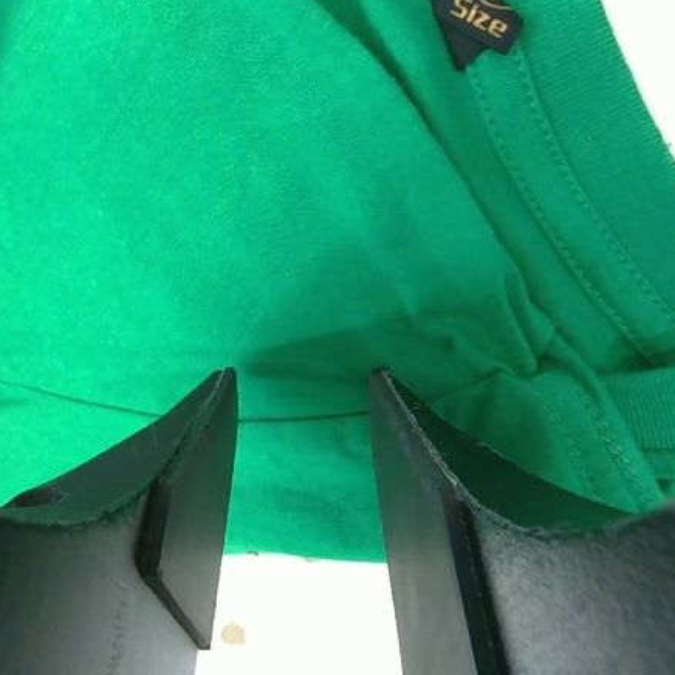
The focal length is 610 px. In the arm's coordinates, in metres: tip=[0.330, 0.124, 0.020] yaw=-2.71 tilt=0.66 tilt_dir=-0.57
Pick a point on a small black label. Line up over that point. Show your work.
Small black label: at (476, 20)
Spot straight below the gripper: (319, 368)
Gap right in the picture ≈ 0.034 m
Gap up in the picture ≈ 0.081 m
Picture right, in the arm's axes = (cos(yaw), sin(yaw)) = (cos(-2.71), sin(-2.71)) = (-0.908, -0.418)
Picture up, in the arm's axes = (-sin(yaw), cos(yaw)) = (0.418, -0.908)
Move = gap right * picture right + gap up * picture up = 0.034 * (-0.908, -0.418) + 0.081 * (0.418, -0.908) = (0.003, -0.088) m
Goal = tip + move = (0.330, 0.124) + (0.003, -0.088) = (0.333, 0.036) m
Distance to move = sqrt(0.003^2 + (-0.088)^2) = 0.088 m
Lined up before moving (within 0.02 m)? 0.088 >= 0.02, so no
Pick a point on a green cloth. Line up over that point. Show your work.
Green cloth: at (115, 167)
Spot straight below the gripper: (319, 368)
Gap right in the picture ≈ -0.056 m
Gap up in the picture ≈ 0.050 m
Picture right, in the arm's axes = (cos(yaw), sin(yaw)) = (cos(-2.71), sin(-2.71)) = (-0.908, -0.418)
Picture up, in the arm's axes = (-sin(yaw), cos(yaw)) = (0.418, -0.908)
Move = gap right * picture right + gap up * picture up = -0.056 * (-0.908, -0.418) + 0.050 * (0.418, -0.908) = (0.072, -0.022) m
Goal = tip + move = (0.330, 0.124) + (0.072, -0.022) = (0.402, 0.102) m
Distance to move = sqrt(0.072^2 + (-0.022)^2) = 0.075 m
Lined up before moving (within 0.02 m)? 0.075 >= 0.02, so no
